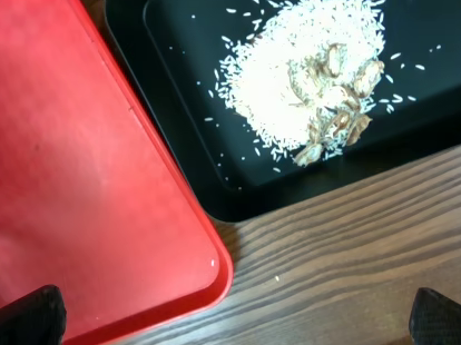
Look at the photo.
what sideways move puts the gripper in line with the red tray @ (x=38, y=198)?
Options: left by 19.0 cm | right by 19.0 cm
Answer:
left by 19.0 cm
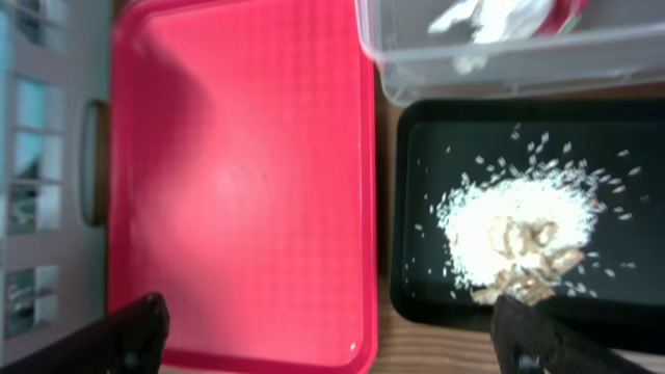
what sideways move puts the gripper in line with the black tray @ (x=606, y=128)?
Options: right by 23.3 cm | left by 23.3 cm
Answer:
right by 23.3 cm
